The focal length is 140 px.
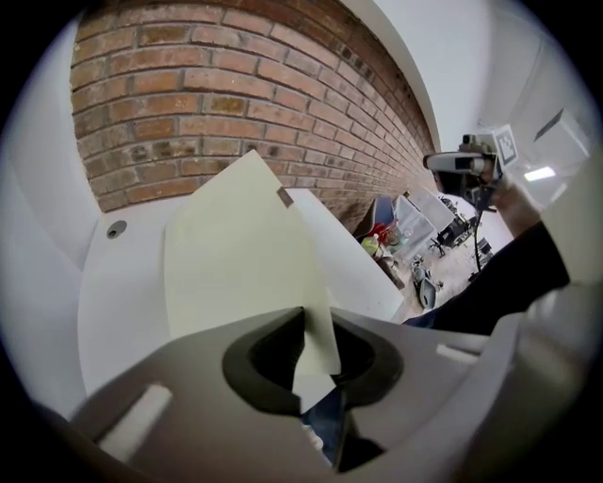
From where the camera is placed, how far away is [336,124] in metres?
0.462

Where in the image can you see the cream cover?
(240,246)

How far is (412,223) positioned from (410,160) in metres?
0.703

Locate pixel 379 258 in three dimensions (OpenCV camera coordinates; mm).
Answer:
(540, 134, 937)

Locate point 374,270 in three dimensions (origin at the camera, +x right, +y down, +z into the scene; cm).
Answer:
(23.1, 10.1, 42.8)

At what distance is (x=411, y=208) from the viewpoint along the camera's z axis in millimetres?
1365

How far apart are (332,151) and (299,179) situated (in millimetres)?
195

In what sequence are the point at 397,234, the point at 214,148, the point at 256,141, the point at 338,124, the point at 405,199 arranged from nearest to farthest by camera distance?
the point at 214,148 < the point at 256,141 < the point at 338,124 < the point at 397,234 < the point at 405,199

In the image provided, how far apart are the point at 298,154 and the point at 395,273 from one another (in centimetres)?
97.5

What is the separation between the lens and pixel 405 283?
1589mm

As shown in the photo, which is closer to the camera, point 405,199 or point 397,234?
point 397,234

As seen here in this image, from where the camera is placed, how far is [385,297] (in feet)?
1.204

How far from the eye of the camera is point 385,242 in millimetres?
1029

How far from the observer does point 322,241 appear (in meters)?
0.439

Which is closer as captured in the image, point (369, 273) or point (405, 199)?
point (369, 273)

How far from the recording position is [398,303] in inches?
14.36

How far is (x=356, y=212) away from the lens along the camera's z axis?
3.851 ft

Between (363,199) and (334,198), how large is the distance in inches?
14.43
